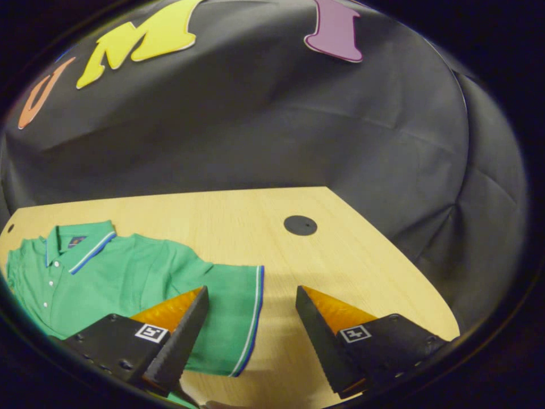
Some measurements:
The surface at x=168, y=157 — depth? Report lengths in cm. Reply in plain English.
33.0 cm.
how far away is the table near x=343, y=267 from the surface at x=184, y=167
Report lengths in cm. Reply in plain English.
Straight line: 35.4 cm.
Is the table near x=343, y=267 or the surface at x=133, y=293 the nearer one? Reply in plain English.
The surface at x=133, y=293 is in front.
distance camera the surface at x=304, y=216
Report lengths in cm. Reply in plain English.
It's about 32.5 cm away.
